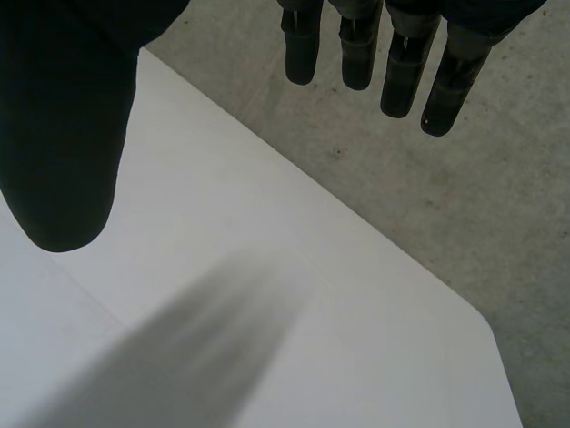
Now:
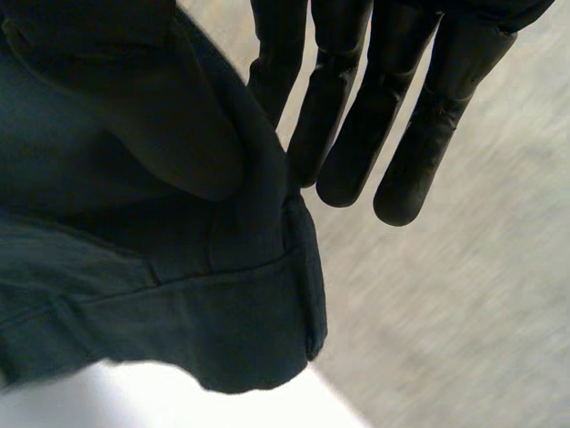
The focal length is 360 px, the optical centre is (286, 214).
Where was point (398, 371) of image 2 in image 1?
[425, 190]
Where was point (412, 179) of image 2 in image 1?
moved
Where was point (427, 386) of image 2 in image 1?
[453, 199]
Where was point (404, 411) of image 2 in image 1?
[430, 225]
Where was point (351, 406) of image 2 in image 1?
[379, 229]
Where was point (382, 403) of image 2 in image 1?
[409, 222]
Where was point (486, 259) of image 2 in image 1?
[519, 59]
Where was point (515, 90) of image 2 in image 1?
out of view
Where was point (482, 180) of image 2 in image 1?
out of view
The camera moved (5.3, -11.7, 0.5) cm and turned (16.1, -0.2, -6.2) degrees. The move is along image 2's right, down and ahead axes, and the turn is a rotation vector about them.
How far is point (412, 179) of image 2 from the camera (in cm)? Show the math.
Same point in image 1: it moved, so can't triangulate
Estimated depth ≈ 11.6 cm
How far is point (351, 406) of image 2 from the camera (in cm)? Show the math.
Same point in image 1: (379, 229)
Lens distortion: small
Without the rotation = (379, 229) rotated by (-16.1, 0.2, 6.2) degrees = (378, 345)
Shift in y = 345 - 406 = -61 px
Pixels from centre = 345 - 214 = 131 px
Depth = (focal length · move down - pixels from centre · move ahead) / shift = (360 · (-11.7) - 131 · 0.5) / (-61) = (-4212 - 65.5) / (-61) = -4277.5 / (-61) = 70.1 cm
